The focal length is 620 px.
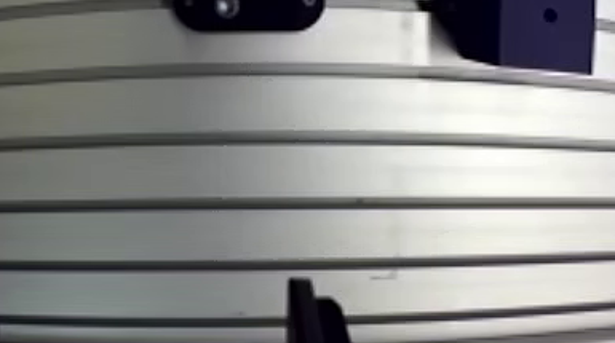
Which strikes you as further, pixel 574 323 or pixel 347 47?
pixel 574 323

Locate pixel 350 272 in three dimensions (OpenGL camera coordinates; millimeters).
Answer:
(34, -79, -479)

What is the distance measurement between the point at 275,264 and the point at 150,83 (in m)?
0.168

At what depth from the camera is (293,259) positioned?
1.551 feet

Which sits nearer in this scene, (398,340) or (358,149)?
(358,149)

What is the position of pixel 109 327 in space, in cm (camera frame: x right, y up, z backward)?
(-16.1, -12.7, -46.9)

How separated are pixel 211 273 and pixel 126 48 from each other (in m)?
0.183

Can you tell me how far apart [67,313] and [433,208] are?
30.7cm

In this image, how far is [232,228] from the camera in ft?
1.510

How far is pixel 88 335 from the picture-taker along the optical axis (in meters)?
0.470

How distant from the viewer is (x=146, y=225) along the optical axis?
1.484 feet

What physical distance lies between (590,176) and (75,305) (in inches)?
17.40

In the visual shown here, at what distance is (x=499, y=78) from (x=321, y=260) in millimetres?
200

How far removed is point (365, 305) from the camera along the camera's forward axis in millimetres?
488

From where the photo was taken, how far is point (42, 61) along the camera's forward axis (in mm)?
412

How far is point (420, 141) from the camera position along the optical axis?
46.4 cm

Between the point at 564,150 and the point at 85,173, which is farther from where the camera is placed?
the point at 564,150

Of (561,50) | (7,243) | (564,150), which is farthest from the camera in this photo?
(564,150)

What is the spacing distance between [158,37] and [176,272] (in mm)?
180

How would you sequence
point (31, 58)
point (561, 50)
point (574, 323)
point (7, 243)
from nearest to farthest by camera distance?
point (561, 50)
point (31, 58)
point (7, 243)
point (574, 323)

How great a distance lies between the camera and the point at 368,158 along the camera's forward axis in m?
0.459

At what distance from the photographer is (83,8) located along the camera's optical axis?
1.352ft

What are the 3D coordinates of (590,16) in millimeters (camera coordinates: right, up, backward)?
(194, 108, -377)
